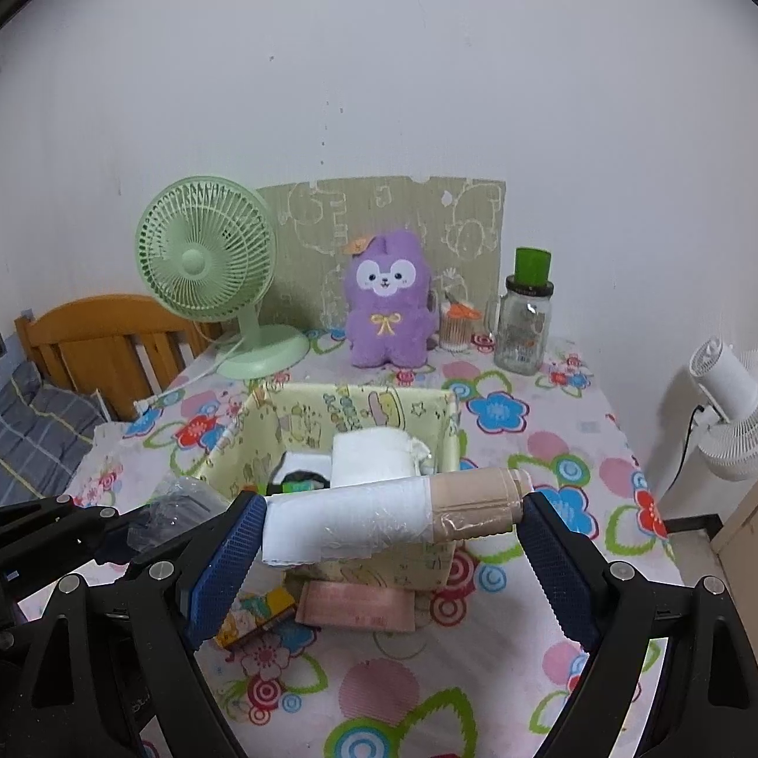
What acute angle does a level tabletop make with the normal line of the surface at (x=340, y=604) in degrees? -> About 88°
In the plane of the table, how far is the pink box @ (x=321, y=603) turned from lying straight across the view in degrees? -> About 4°
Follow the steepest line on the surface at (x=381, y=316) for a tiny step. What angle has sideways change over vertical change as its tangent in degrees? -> About 28°
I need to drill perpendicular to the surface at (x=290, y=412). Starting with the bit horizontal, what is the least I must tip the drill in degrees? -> About 5°
